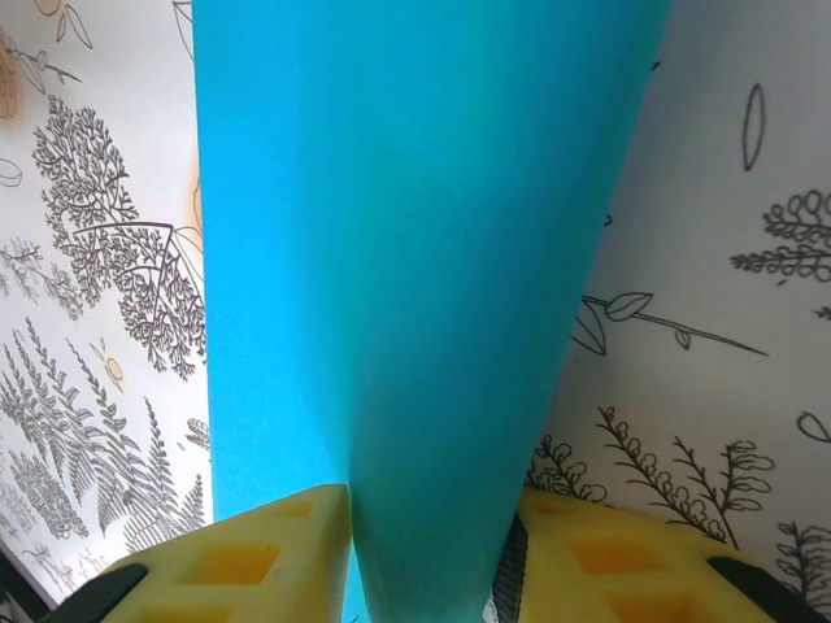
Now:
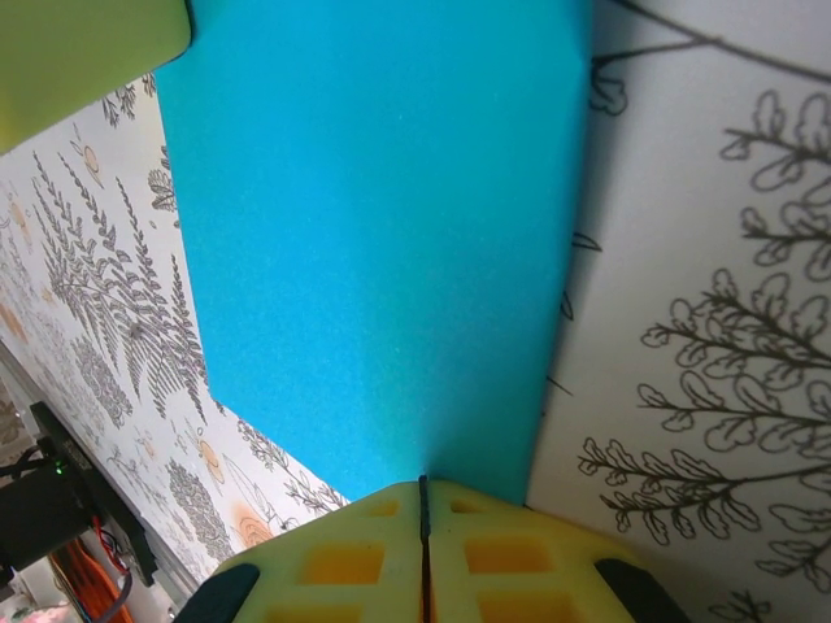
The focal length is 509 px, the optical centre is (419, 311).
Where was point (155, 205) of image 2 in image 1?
[187, 438]
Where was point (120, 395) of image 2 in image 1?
[73, 517]
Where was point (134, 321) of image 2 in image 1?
[123, 484]
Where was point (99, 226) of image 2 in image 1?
[102, 409]
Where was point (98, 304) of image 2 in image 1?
[72, 449]
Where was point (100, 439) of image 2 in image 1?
[20, 533]
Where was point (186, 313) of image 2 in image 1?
[198, 512]
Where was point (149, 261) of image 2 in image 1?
[164, 462]
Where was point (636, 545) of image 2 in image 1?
moved
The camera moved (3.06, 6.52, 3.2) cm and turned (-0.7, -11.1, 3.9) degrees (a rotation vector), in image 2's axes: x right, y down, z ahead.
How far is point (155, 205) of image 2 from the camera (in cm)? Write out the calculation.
Same point in image 1: (187, 438)
Lens distortion: small
Corrected for the turn = (187, 438) rotated by (0.7, 11.1, -3.9) degrees = (306, 435)
Shift in y = 435 − 205 = 230 px
Pixels from centre = 435 − 311 = 124 px
Depth = (focal length × move down − pixels from centre × move ahead) / shift = (509 × 6.52 − 124 × 3.2) / 230 = (3318.68 − 396.8) / 230 = 2921.88 / 230 = 12.7 cm
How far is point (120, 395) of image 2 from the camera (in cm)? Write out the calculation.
Same point in image 1: (73, 517)
Lens distortion: small
Corrected for the turn = (73, 517) rotated by (0.7, 11.1, -3.9) degrees = (215, 507)
Shift in y = 507 − 395 = 112 px
Pixels from centre = 507 − 311 = 196 px
Depth = (focal length × move down − pixels from centre × move ahead) / shift = (509 × 6.52 − 196 × 3.2) / 112 = (3318.68 − 627.2) / 112 = 2691.48 / 112 = 24.0 cm
